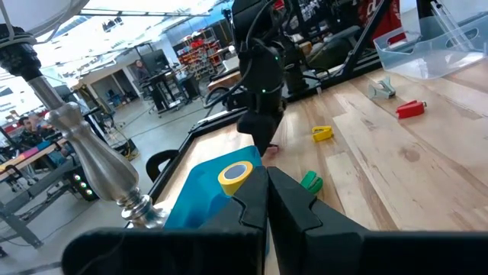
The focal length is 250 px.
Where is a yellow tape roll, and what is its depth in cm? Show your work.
Location: (232, 176)
Endpoints: (222, 188), (245, 161)
Apparent size = sqrt((245 - 222)**2 + (188 - 161)**2) = 35 px
Real size ~ 6.2 cm
Depth = focal length * real size / apparent size = 250 * 6.2 / 35 = 44.3 cm
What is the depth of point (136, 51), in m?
4.829
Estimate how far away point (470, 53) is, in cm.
49.6
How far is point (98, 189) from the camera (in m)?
0.345
